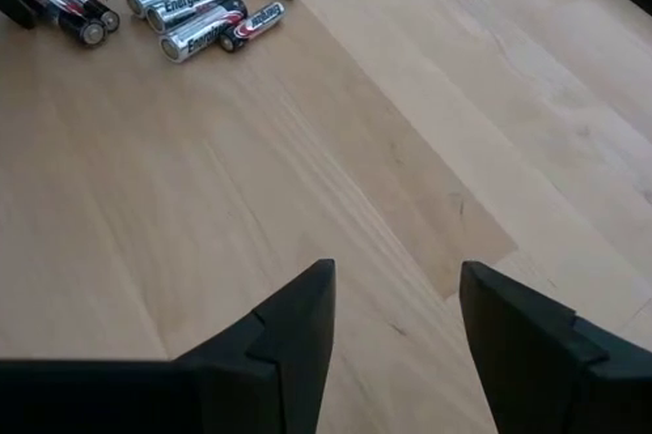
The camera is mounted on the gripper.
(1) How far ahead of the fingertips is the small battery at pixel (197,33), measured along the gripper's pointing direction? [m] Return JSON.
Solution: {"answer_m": 0.123}
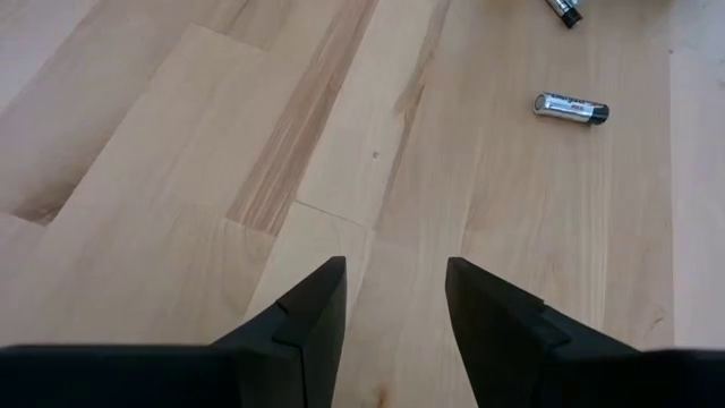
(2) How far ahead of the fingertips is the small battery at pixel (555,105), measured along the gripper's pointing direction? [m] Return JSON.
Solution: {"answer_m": 0.156}
